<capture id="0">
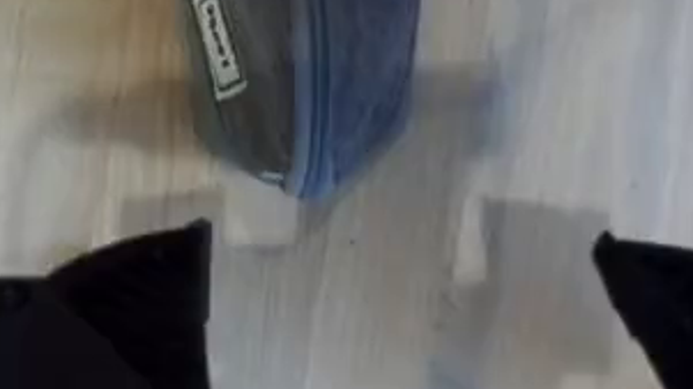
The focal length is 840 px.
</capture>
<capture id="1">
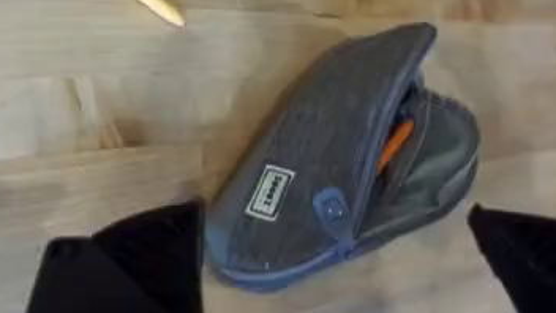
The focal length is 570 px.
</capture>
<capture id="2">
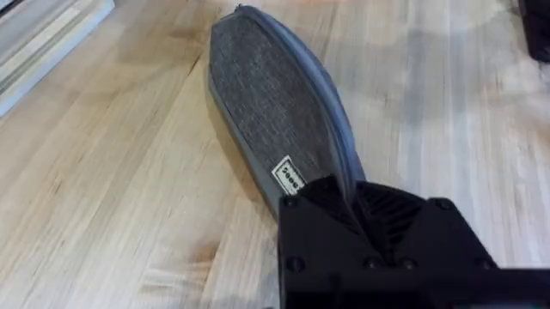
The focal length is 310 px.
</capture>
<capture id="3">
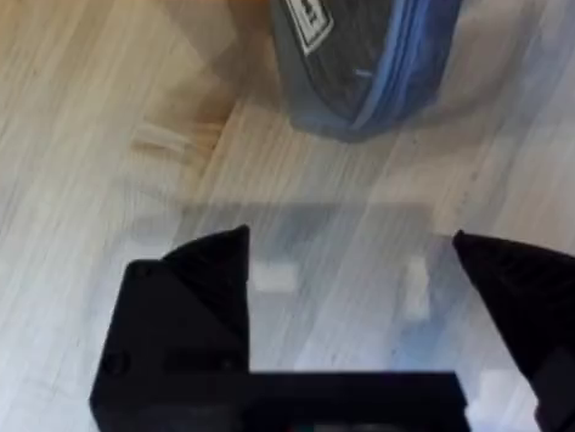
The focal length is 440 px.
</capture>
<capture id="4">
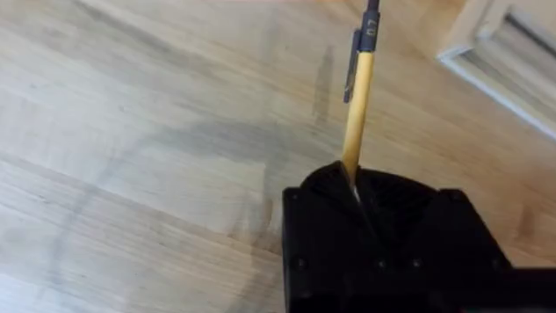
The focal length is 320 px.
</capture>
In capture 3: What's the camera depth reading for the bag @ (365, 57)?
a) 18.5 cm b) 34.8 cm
a)

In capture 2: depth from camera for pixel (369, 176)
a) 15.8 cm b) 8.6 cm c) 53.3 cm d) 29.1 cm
d)

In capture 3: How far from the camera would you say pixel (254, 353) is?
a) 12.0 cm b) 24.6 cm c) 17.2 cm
b)

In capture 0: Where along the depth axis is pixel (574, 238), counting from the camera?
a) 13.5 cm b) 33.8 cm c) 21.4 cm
b)

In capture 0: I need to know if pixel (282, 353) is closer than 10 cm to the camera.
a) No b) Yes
a)

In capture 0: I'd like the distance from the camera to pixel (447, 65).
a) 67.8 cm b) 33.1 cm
b)

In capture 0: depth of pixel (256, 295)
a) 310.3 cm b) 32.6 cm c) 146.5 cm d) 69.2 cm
b)

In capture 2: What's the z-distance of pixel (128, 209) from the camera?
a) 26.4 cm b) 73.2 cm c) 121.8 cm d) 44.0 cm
a)

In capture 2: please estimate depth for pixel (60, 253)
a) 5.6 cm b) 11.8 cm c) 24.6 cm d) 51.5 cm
c)

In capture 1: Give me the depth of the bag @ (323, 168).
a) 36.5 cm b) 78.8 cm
a)

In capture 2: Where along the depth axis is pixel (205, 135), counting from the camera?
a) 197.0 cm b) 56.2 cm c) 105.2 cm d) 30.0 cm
d)

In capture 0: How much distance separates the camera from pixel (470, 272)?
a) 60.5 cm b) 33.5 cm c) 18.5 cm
b)

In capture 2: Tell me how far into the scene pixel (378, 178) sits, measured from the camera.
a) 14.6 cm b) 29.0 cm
b)

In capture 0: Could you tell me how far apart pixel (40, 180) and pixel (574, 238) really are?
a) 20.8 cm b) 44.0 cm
a)

